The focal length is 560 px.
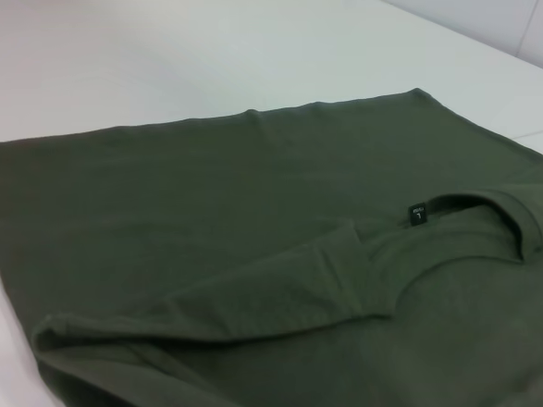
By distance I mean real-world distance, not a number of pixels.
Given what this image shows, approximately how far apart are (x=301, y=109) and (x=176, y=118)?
138 mm

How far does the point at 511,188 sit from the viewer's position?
466 mm

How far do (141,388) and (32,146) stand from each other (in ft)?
0.830

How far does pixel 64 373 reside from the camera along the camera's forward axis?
27.2 cm

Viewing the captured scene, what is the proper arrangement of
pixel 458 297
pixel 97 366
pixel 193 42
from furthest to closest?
pixel 193 42 → pixel 458 297 → pixel 97 366

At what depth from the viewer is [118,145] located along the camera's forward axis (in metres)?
0.467

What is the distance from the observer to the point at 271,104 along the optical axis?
59.1 cm

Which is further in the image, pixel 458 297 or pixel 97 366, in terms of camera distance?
pixel 458 297

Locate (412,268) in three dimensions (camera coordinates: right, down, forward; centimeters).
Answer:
(9.5, 4.4, 38.4)

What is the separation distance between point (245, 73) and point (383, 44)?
0.289 m

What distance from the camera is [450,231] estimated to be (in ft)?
1.413

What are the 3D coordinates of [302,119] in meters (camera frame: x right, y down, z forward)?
(0.032, -0.085, 0.571)

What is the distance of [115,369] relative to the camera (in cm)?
27.6

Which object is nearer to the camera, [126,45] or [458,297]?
[458,297]

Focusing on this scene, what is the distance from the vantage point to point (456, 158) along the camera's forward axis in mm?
548

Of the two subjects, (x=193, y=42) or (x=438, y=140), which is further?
(x=193, y=42)

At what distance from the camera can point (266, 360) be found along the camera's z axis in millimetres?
297

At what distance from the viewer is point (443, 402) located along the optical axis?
0.291m

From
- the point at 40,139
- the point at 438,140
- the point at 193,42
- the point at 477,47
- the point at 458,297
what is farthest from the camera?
the point at 477,47

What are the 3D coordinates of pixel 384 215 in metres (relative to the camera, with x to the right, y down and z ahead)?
(0.088, 0.009, 0.438)

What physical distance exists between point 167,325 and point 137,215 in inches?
4.26

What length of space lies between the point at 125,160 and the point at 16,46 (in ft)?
0.863

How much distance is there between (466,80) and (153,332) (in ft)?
2.010
